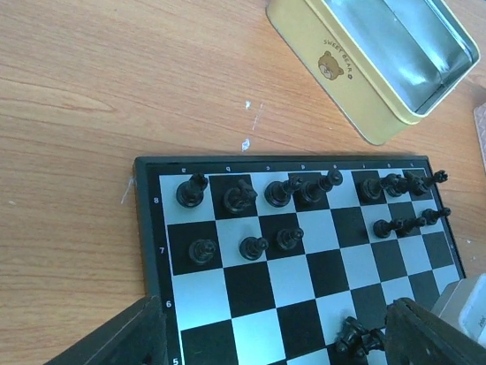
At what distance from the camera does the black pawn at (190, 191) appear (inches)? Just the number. 8
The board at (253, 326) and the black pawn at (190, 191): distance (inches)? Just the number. 4
